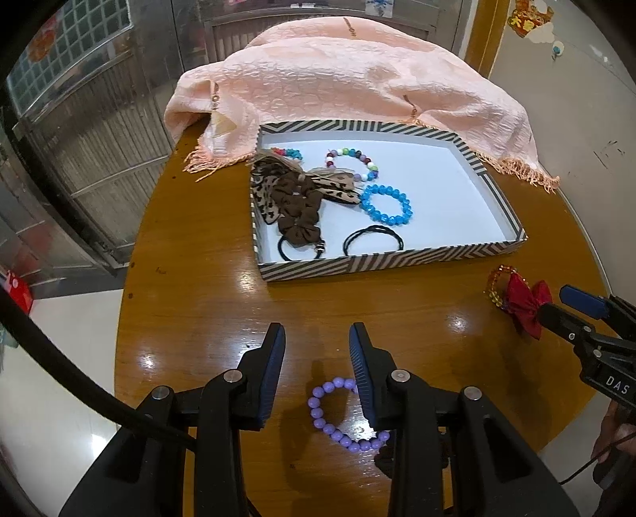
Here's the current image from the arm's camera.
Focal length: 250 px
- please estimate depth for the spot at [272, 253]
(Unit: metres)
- 0.239 m.
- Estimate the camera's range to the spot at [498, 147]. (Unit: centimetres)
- 34.4 cm.
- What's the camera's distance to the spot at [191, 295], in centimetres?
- 22.0 cm.
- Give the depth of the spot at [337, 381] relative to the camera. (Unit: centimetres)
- 18.2 cm.
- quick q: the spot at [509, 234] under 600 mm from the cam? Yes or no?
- Yes.
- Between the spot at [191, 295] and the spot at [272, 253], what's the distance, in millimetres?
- 94 mm.
